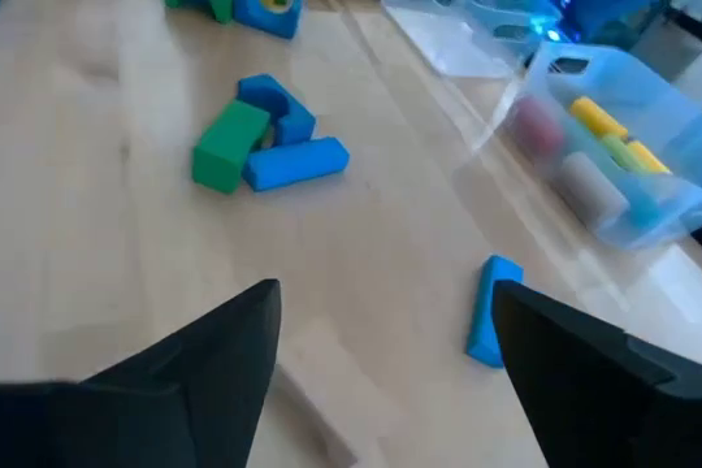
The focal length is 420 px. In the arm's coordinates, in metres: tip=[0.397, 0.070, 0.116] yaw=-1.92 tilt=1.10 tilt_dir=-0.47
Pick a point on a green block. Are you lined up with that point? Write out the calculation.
Green block: pixel (233, 135)
Spot straight below the gripper: (310, 439)
Offset right in the picture ≈ -0.066 m
Offset up in the picture ≈ 0.171 m
Picture right, in the arm's axes = (cos(yaw), sin(yaw)) = (cos(-1.92), sin(-1.92)) = (-0.342, -0.940)
Picture up, in the arm's axes = (-sin(yaw), cos(yaw)) = (0.940, -0.342)
Move = offset right * picture right + offset up * picture up = -0.066 * (-0.342, -0.940) + 0.171 * (0.940, -0.342) = (0.183, 0.004) m
Goal = tip + move = (0.397, 0.070) + (0.183, 0.004) = (0.580, 0.074) m
Distance to move = sqrt(0.183^2 + 0.004^2) = 0.183 m
Lined up (within 0.02 m)? 0.183 >= 0.02, so no
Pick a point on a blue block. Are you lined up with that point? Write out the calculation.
Blue block: pixel (261, 91)
Spot straight below the gripper: (310, 439)
Offset right in the picture ≈ -0.056 m
Offset up in the picture ≈ 0.229 m
Picture right, in the arm's axes = (cos(yaw), sin(yaw)) = (cos(-1.92), sin(-1.92)) = (-0.342, -0.940)
Picture up, in the arm's axes = (-sin(yaw), cos(yaw)) = (0.940, -0.342)
Move = offset right * picture right + offset up * picture up = -0.056 * (-0.342, -0.940) + 0.229 * (0.940, -0.342) = (0.234, -0.026) m
Goal = tip + move = (0.397, 0.070) + (0.234, -0.026) = (0.631, 0.044) m
Distance to move = sqrt(0.234^2 + (-0.026)^2) = 0.235 m
Lined up (within 0.02 m)? 0.235 >= 0.02, so no
